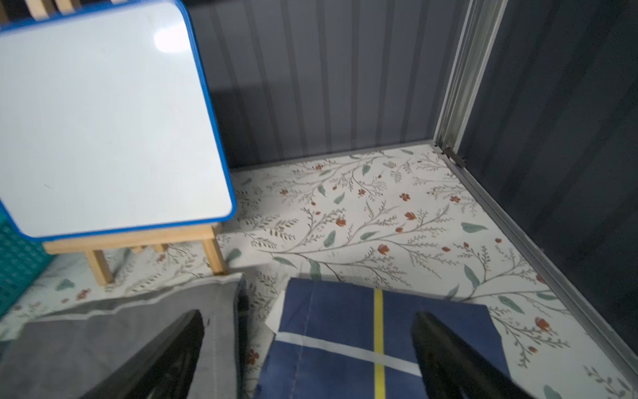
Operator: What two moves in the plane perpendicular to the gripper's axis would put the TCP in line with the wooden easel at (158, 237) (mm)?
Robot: 180 millimeters left and 69 millimeters down
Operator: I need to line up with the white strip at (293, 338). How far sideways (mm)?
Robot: 19 millimeters left
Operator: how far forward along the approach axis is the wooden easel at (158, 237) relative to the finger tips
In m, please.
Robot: about 0.150 meters
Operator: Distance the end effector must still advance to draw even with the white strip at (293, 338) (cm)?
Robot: about 8.6 centimeters
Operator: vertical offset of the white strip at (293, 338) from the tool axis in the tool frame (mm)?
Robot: 143 millimeters down
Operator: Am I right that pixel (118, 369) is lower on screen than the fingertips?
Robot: yes
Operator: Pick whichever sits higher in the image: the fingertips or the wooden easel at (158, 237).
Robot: the wooden easel at (158, 237)
